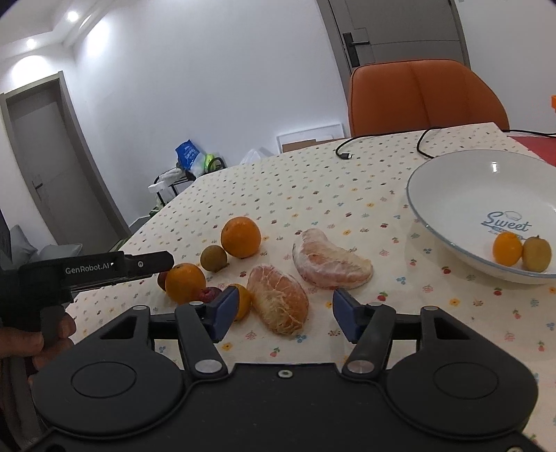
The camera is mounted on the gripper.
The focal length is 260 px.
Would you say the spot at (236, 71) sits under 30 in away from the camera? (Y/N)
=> N
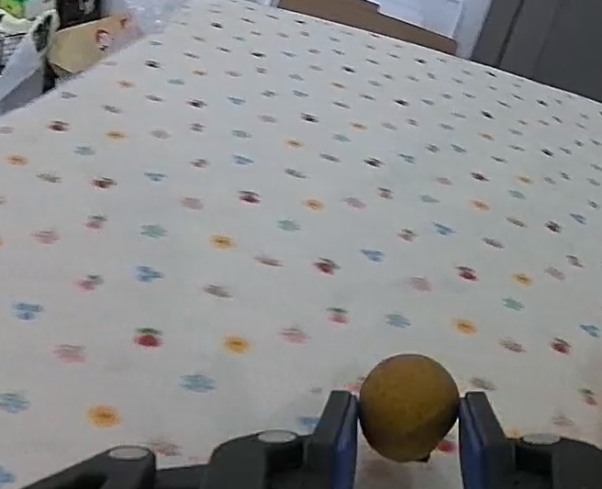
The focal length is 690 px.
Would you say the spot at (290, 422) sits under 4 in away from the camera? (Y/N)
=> N
